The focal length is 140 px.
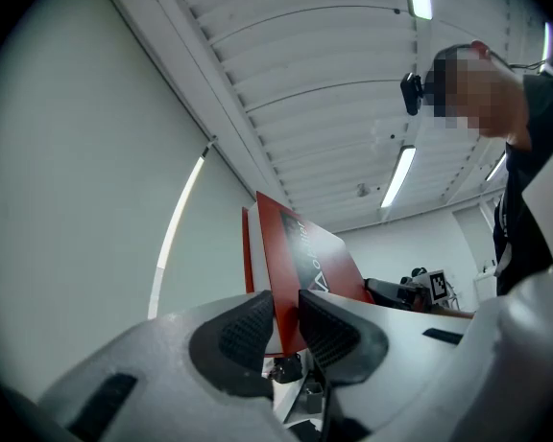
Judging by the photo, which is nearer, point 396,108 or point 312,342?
point 312,342

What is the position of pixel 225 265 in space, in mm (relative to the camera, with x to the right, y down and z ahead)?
(-378, 323, 1014)

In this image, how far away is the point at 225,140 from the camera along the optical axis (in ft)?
3.96

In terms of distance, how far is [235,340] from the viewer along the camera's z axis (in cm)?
6.3

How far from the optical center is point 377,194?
2.28 m

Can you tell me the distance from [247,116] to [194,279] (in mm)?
1458

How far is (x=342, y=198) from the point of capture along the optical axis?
7.859 ft

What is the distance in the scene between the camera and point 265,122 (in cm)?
132.3

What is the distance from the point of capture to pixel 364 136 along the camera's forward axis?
1.41 metres

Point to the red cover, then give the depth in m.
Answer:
[303,255], 0.141 m

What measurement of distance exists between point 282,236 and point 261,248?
26 millimetres

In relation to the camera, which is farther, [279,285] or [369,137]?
[369,137]

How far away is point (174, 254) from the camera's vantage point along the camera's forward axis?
0.65 m

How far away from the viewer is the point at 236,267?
1139 mm

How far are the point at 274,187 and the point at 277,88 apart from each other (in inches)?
44.13

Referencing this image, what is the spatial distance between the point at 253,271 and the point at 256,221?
48 mm

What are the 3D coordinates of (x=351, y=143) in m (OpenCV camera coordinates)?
(0.899, -0.945, 1.499)

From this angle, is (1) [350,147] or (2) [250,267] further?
(1) [350,147]
